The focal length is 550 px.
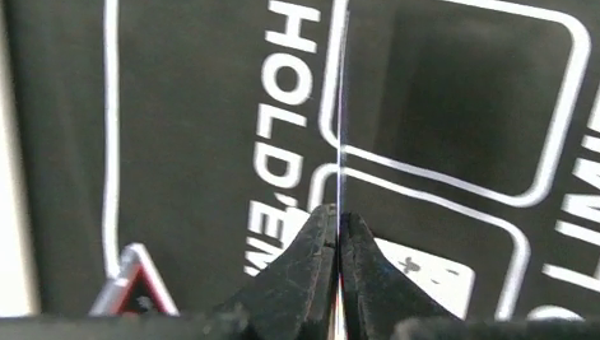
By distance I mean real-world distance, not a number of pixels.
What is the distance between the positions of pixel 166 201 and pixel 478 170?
16.7 centimetres

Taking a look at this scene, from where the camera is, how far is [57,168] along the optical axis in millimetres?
337

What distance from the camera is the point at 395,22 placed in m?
0.21

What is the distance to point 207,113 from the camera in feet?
0.88

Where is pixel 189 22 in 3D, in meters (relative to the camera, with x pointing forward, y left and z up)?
(0.258, 0.051, 0.068)

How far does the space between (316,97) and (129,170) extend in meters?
0.13

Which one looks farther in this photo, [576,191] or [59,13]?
[59,13]

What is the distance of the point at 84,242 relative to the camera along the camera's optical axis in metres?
0.34

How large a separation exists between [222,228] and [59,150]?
0.12m

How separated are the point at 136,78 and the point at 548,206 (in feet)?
0.67

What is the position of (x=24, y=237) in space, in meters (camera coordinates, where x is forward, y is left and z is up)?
(0.359, 0.171, -0.042)

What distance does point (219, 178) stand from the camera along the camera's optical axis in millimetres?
275

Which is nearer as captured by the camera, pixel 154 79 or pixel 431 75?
pixel 431 75

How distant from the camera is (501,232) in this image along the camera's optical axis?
210mm

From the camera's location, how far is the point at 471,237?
216 millimetres

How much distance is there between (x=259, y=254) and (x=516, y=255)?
0.12 meters

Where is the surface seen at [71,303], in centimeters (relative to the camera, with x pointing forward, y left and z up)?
(36.9, 14.6, -8.6)

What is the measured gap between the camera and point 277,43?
0.776 feet

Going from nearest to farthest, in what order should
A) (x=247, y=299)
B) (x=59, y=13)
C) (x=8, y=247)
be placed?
(x=247, y=299), (x=59, y=13), (x=8, y=247)

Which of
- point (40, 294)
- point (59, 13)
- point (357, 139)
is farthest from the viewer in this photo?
point (40, 294)

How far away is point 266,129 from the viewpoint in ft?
0.83

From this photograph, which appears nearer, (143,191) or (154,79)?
(154,79)

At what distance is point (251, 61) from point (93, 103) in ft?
0.35
